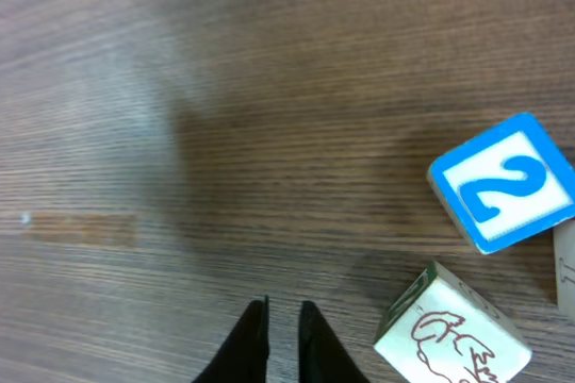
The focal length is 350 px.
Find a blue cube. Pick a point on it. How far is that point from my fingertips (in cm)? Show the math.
Where the fingertips would meet: pixel (282, 317), depth: about 9.5 cm
Blue cube: pixel (510, 187), depth: about 9.1 cm
Forward = object depth - fingertip depth = 9.1 - 9.5 = -0.4 cm
Right of the fingertips: about 6.1 cm
Down from the fingertips: about -3.6 cm
Distance = sqrt(forward^2 + right^2 + down^2) = sqrt((-0.4)^2 + 6.1^2 + (-3.6)^2) = 7.1 cm
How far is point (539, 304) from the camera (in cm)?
11.3
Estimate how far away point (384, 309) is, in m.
0.13
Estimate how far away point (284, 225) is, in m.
0.15
